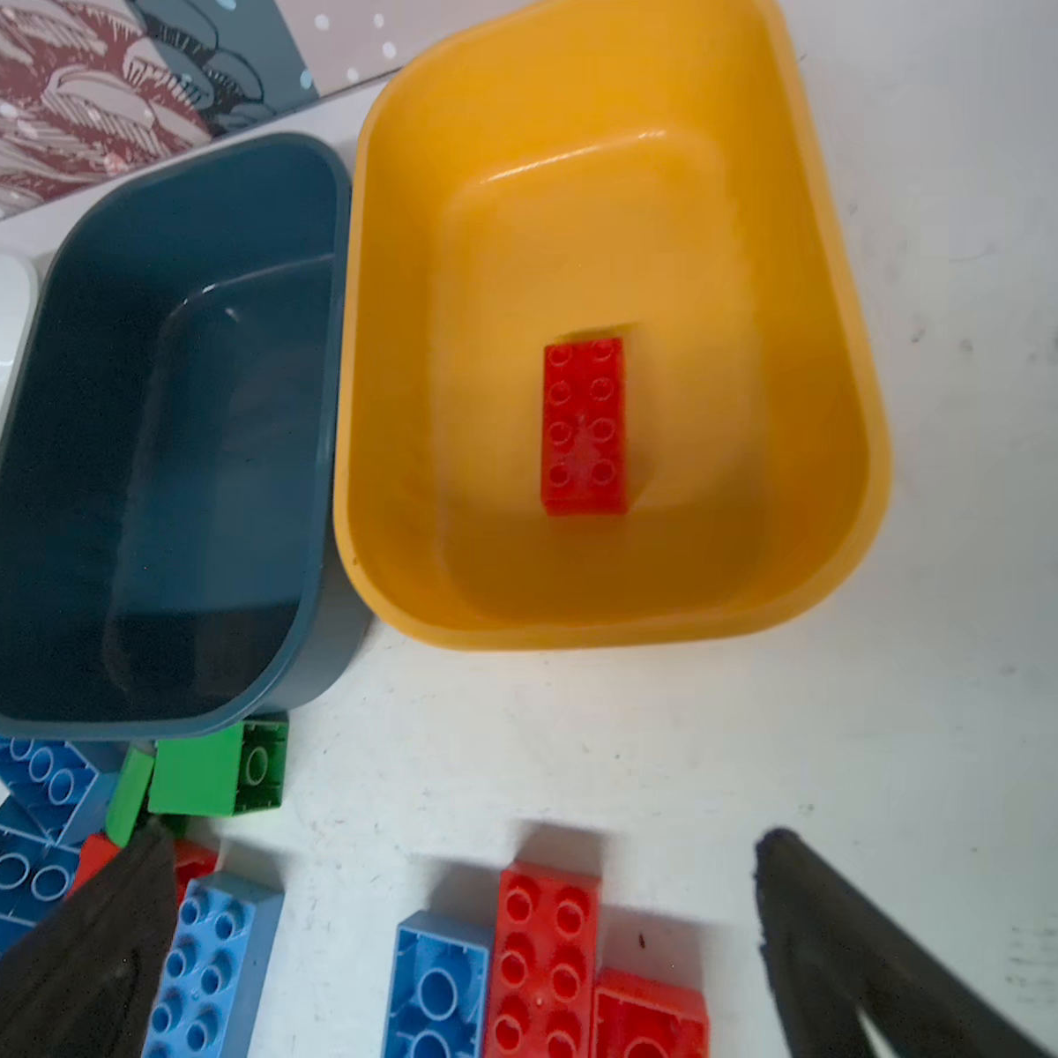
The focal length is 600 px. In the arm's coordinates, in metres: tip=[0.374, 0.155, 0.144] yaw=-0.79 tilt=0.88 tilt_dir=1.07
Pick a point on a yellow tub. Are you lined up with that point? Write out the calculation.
Yellow tub: at (850, 385)
Where the gripper would land if lowered straight down: (582, 804)
Offset right in the image ≈ 0.092 m
Offset up in the image ≈ 0.104 m
Image right, in the arm's axes = (cos(yaw), sin(yaw)) = (cos(-0.79), sin(-0.79)) = (0.704, -0.710)
Image up, in the arm's axes = (-sin(yaw), cos(yaw)) = (0.710, 0.704)
Move = offset right · image right + offset up · image up = 0.092 · (0.704, -0.710) + 0.104 · (0.710, 0.704) = (0.139, 0.008) m
New position = tip + move = (0.374, 0.155) + (0.139, 0.008) = (0.513, 0.163) m
Length of the move = √(0.139² + 0.008²) = 0.139 m
Lined up (within 0.02 m)? 0.139 ≥ 0.02, so no
